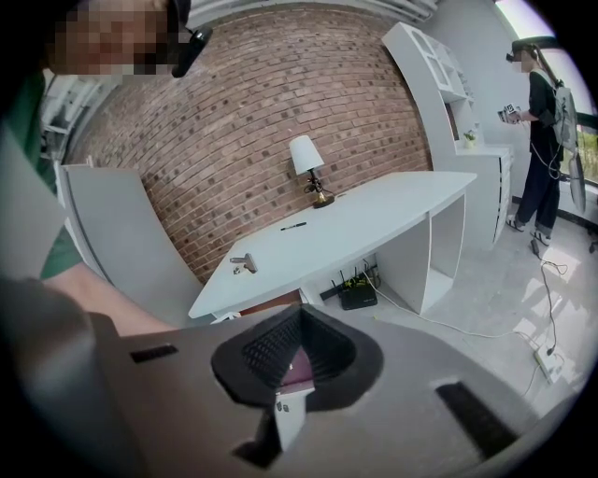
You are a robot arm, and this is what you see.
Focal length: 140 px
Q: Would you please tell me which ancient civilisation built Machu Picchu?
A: The Inca civilisation.
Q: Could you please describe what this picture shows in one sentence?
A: A wide-angle view of a bright room shows a white desk with a lamp and a pen on it in front of a brick wall, with a person standing on the right and part of another person at the left.
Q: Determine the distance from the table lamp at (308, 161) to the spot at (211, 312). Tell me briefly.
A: Around 71 cm.
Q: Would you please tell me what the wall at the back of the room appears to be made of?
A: Reddish-brown bricks.
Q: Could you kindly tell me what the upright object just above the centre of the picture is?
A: It is a table lamp with a white shade.
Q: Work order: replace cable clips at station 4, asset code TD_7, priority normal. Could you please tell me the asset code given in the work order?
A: The asset code is TD_7.
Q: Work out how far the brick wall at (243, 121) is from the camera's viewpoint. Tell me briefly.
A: It's 66 cm away.
